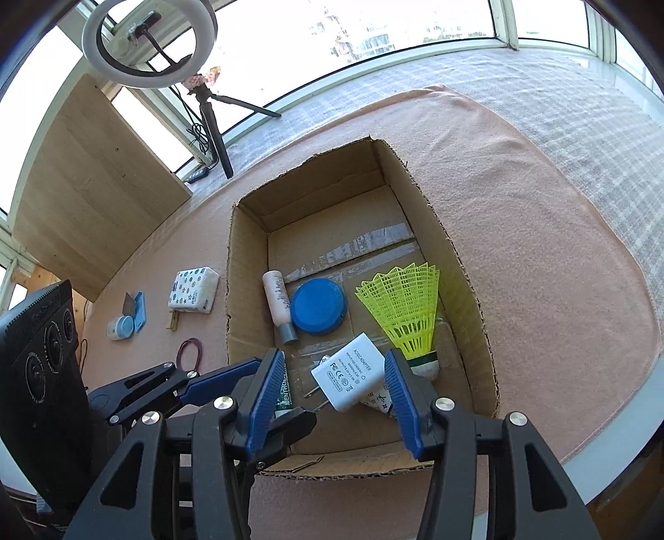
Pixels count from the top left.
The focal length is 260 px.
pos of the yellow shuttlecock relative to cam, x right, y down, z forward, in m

(0.045, 0.006, 0.163)

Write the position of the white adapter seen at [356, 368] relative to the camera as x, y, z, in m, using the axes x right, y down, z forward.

(0.015, 0.051, 0.158)

